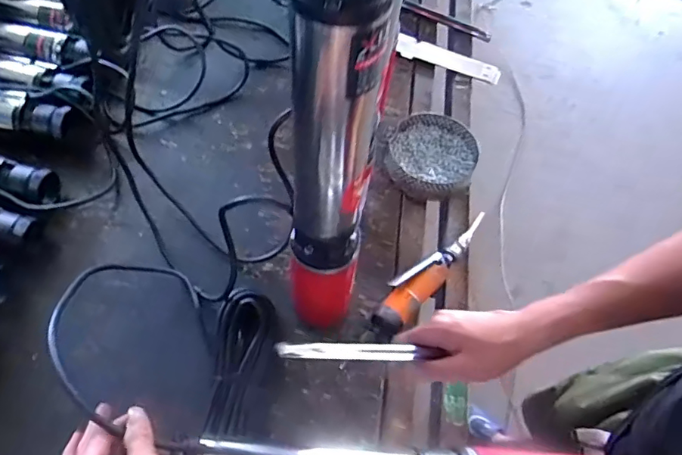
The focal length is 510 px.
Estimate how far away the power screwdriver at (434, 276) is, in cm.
69.4
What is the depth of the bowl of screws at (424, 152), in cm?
79.8
